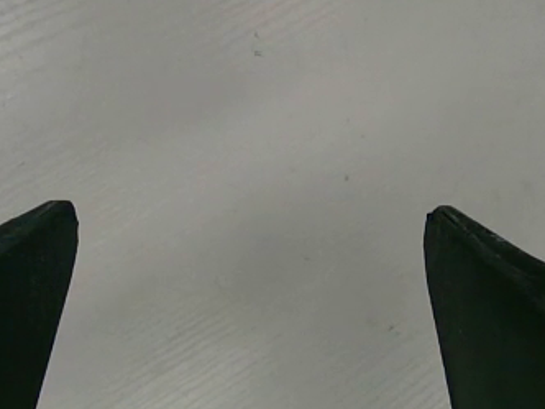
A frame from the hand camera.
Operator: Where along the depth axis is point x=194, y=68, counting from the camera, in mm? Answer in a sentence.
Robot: The scene depth at point x=194, y=68 is 263 mm.
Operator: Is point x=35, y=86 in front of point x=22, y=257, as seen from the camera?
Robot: No.
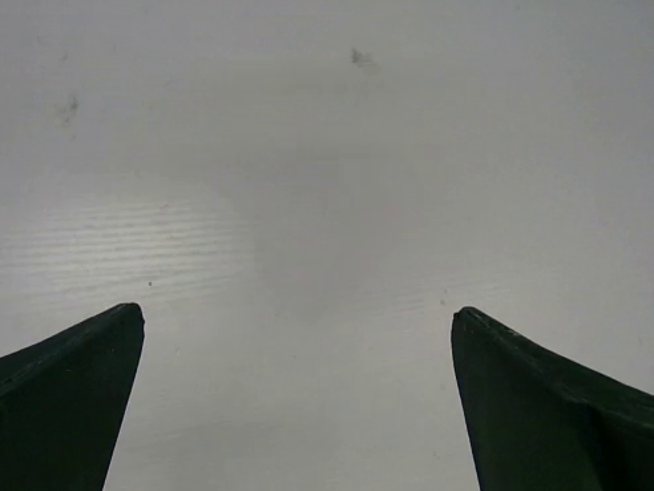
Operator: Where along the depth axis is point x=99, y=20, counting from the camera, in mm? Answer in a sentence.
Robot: The scene depth at point x=99, y=20 is 340 mm.
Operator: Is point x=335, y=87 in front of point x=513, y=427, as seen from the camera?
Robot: No.
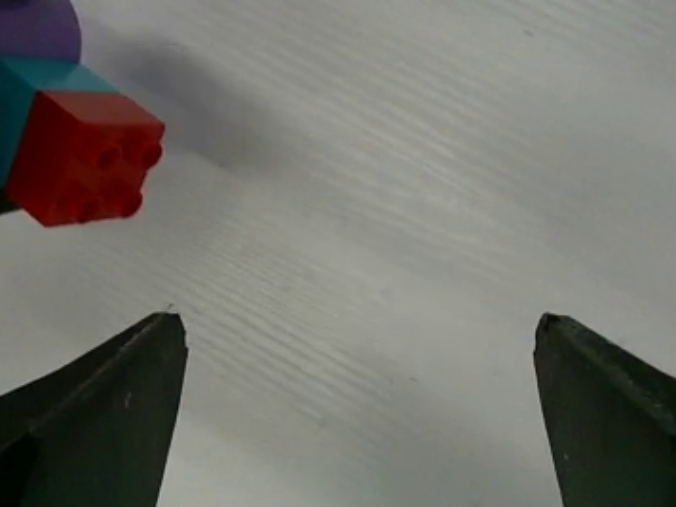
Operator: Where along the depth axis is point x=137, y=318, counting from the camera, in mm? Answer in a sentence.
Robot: The scene depth at point x=137, y=318 is 270 mm.
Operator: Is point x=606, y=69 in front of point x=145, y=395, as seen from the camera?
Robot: No.
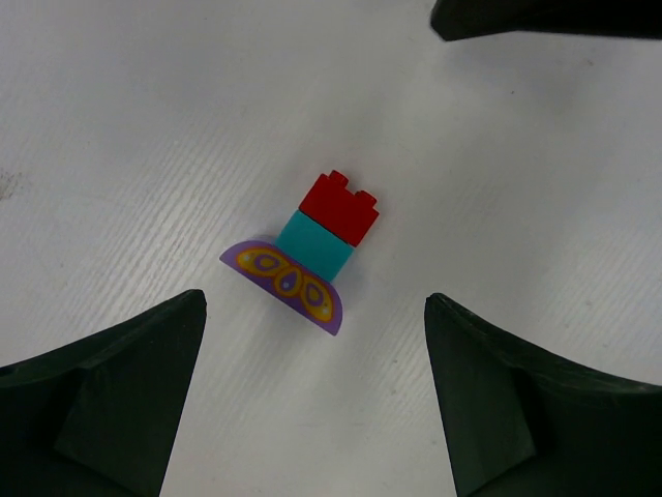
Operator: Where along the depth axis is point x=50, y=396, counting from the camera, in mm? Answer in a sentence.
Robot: The scene depth at point x=50, y=396 is 68 mm.
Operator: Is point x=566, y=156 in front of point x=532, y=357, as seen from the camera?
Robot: No.
